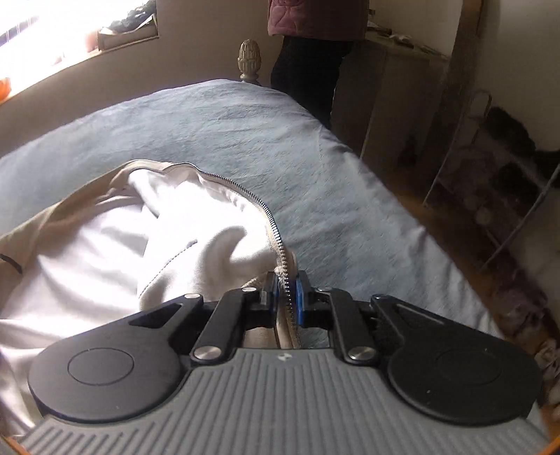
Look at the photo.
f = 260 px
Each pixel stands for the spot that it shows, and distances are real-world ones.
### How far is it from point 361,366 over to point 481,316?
31.2 cm

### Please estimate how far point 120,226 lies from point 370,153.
108.2 cm

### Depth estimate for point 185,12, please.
98.5 cm

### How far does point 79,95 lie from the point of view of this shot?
100.1 cm

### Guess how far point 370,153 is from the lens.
113.0 cm

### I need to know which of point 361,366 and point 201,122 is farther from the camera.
point 201,122

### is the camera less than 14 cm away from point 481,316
no

